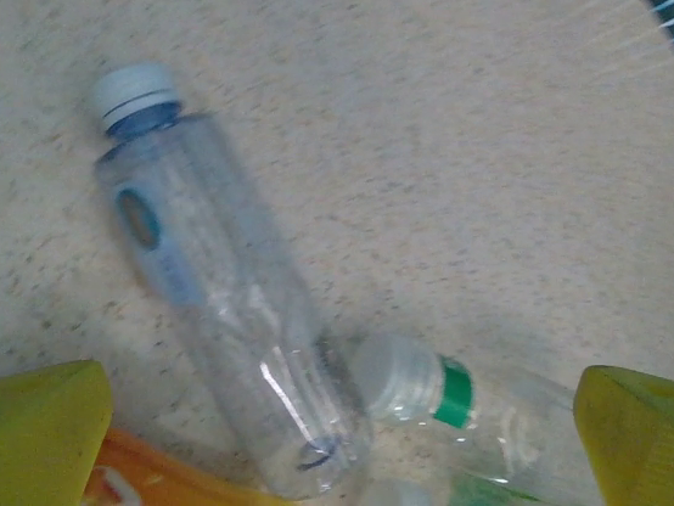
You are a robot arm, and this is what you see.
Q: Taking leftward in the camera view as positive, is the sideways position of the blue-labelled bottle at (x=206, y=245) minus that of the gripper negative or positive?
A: Positive
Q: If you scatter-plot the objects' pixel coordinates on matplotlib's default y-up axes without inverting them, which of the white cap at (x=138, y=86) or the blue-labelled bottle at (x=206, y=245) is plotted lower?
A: The white cap
